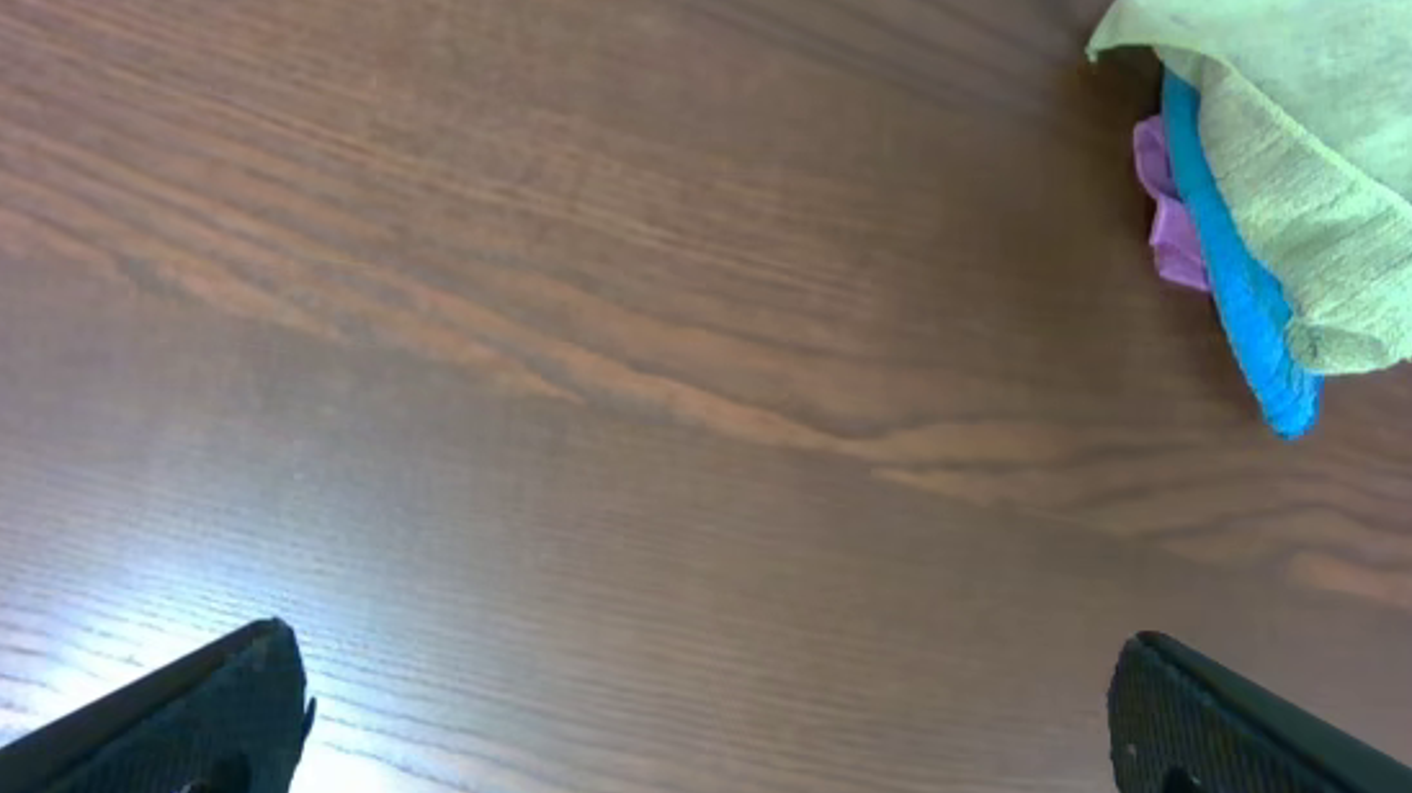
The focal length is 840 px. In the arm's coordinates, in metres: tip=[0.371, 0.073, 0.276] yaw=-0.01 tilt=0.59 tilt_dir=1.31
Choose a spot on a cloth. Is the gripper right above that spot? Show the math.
Cloth: at (1366, 173)
Where the gripper would land: (597, 553)
Offset right in the image ≈ 0.331 m
Offset up in the image ≈ 0.169 m
Image right, in the arm's axes = (cos(yaw), sin(yaw)) = (cos(-0.01), sin(-0.01)) = (1.000, -0.010)
Image up, in the arm's axes = (-sin(yaw), cos(yaw)) = (0.010, 1.000)
Move = offset right * image right + offset up * image up = 0.331 * (1.000, -0.010) + 0.169 * (0.010, 1.000) = (0.333, 0.166) m
New position = tip + move = (0.371, 0.073) + (0.333, 0.166) = (0.704, 0.239) m
Length of the move = sqrt(0.333^2 + 0.166^2) = 0.372 m
Lined up (within 0.02 m)? 0.372 >= 0.02, so no
